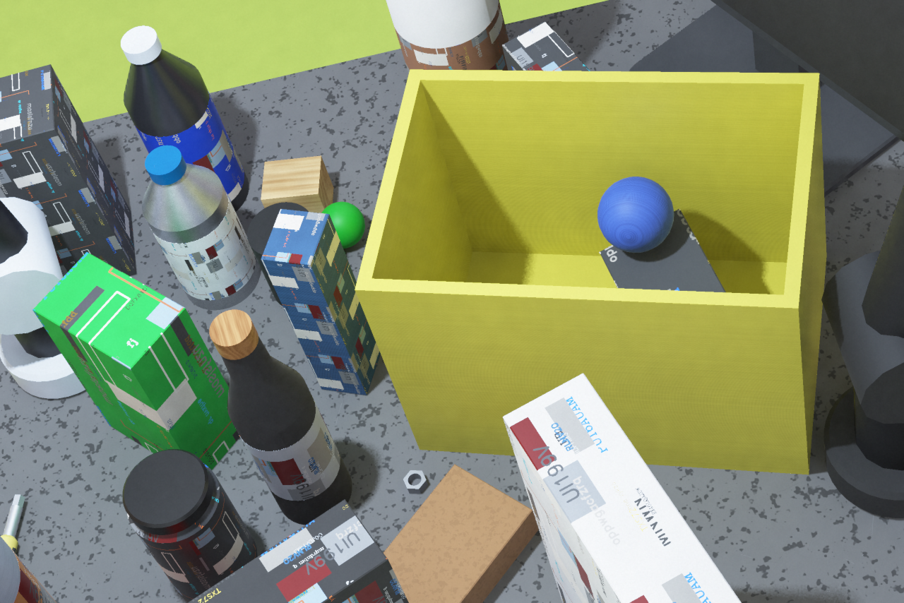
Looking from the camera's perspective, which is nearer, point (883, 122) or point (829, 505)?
point (829, 505)

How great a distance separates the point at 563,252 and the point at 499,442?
19.2 centimetres

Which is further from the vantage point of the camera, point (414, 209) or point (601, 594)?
point (414, 209)

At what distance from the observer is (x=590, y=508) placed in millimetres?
1040

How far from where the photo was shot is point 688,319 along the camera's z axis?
1208 mm

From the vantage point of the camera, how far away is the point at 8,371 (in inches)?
61.03

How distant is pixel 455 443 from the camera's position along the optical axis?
4.623 ft

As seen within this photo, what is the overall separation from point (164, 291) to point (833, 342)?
22.27 inches

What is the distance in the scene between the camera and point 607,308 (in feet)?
3.983

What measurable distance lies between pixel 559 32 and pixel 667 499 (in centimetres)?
71.4

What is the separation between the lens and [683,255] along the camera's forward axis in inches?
53.49

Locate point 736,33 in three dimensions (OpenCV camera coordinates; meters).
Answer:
(0.250, -0.235, 1.597)

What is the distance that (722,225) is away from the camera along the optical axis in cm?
143.3

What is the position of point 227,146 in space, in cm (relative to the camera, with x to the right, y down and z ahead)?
(-19.2, -13.3, 156.2)

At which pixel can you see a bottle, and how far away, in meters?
(178, 111), 1.488 meters

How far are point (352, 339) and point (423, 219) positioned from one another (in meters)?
0.117

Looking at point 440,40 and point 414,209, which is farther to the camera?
point 440,40

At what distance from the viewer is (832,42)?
1.412 meters
